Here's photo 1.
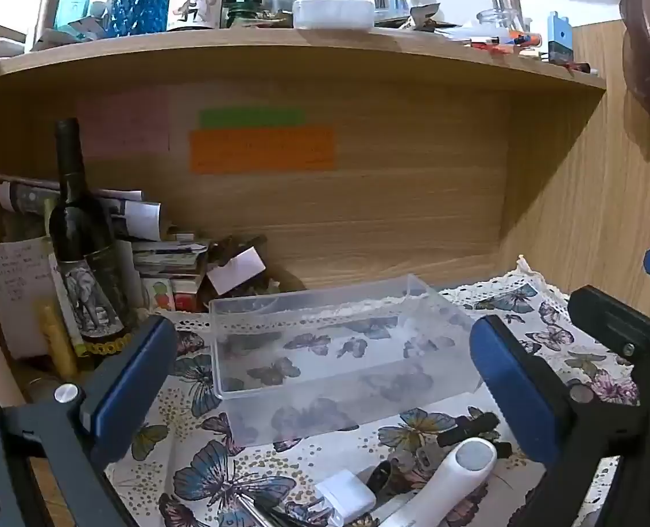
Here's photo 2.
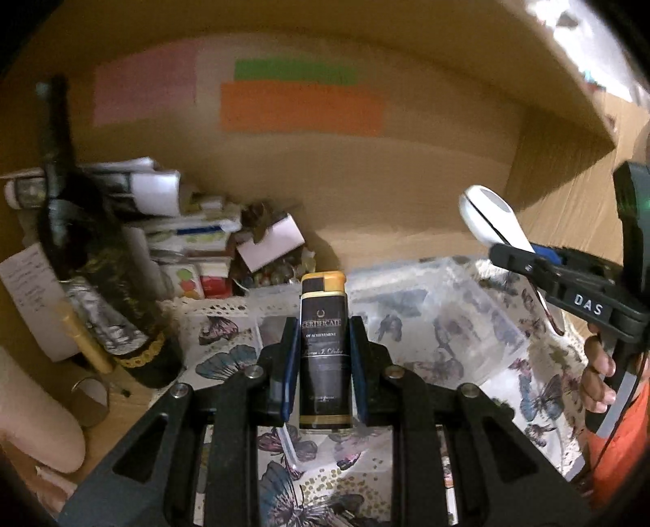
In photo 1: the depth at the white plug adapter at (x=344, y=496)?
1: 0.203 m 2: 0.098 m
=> 1
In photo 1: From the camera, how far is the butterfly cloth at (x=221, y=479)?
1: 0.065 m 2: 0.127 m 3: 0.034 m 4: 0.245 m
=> 4
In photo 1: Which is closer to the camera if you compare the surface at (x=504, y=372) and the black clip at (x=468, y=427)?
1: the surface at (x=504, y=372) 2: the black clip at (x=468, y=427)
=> 1
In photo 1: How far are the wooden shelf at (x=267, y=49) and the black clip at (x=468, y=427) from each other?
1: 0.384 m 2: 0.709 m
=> 1
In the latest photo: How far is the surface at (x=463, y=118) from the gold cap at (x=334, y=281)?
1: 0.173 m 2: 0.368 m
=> 2
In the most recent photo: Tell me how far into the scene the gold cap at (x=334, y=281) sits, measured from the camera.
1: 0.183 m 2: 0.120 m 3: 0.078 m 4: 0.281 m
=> 2
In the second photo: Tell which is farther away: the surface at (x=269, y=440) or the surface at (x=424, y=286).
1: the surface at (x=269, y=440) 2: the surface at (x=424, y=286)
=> 2
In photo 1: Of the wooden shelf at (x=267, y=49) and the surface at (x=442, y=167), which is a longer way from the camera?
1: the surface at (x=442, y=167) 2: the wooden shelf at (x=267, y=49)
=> 1
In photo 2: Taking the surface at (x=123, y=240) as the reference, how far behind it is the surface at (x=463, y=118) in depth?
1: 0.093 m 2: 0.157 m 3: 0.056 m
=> 2
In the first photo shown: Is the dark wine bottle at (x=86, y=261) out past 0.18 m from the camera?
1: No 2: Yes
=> 2
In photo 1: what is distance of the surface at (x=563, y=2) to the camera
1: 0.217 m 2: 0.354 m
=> 2
